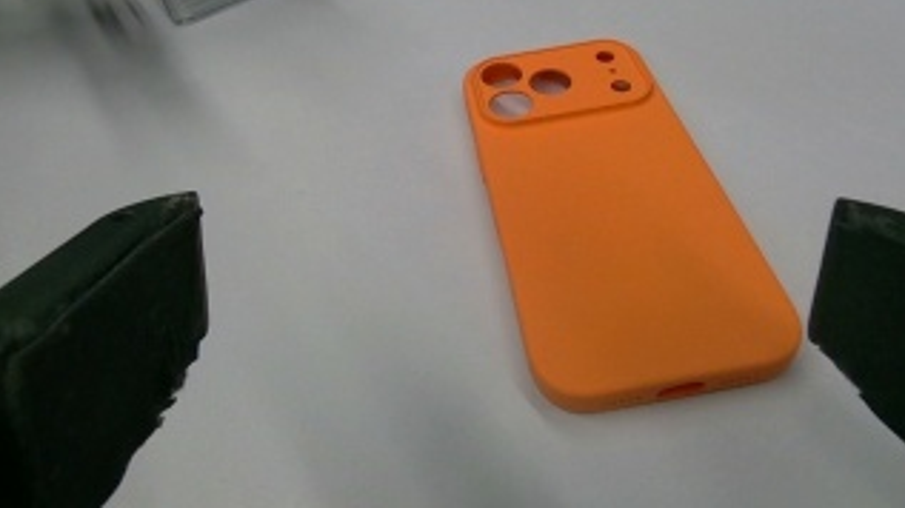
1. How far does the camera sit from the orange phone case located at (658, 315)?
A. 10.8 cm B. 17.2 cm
B.
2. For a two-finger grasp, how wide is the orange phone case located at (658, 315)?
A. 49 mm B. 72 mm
B.
